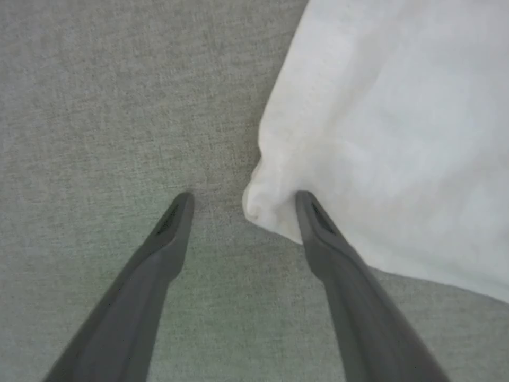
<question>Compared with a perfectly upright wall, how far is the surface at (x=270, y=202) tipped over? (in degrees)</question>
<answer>74</answer>
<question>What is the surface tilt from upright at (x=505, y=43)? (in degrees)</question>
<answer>75</answer>
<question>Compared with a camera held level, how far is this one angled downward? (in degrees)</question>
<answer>79</answer>
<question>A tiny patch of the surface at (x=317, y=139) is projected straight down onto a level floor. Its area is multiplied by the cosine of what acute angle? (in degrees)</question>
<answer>10</answer>
